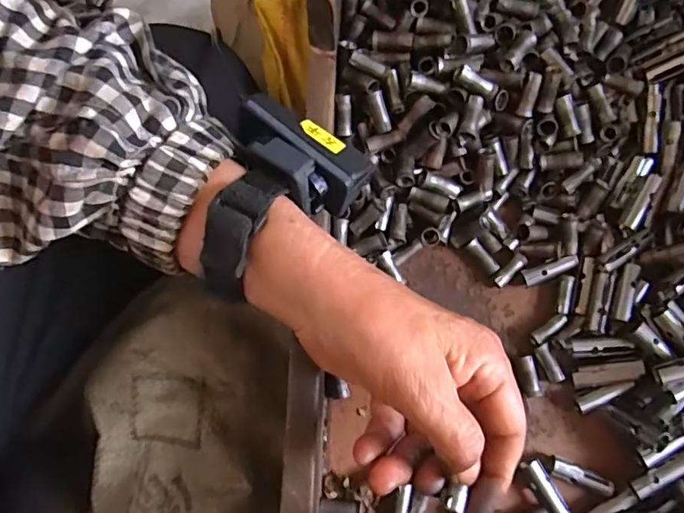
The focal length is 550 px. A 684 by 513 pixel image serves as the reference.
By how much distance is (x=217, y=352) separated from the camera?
34.9 centimetres

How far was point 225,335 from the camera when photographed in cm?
35.1

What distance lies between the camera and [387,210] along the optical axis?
1.116 ft

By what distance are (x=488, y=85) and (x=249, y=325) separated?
206mm

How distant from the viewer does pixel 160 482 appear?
337mm

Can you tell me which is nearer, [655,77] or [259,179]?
[259,179]

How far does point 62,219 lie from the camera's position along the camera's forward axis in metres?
0.25

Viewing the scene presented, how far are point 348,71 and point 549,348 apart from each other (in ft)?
0.69

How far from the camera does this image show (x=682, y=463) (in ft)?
0.99

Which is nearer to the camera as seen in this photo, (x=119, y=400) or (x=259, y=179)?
(x=259, y=179)

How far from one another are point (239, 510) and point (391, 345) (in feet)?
0.58

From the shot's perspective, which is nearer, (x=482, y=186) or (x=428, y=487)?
(x=428, y=487)

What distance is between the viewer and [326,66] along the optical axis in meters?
0.32

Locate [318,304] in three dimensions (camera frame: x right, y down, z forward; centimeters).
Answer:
(-1.0, 2.0, 23.5)

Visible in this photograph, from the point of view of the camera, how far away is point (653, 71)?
334 mm

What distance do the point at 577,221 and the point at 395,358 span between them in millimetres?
183

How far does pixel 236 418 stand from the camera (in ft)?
1.12

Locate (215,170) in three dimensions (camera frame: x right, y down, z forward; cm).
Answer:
(-5.9, -4.0, 25.8)

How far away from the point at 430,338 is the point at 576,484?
0.17 m

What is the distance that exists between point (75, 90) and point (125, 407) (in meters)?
0.19

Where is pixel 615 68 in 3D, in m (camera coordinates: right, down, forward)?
(0.170, -0.117, 0.332)
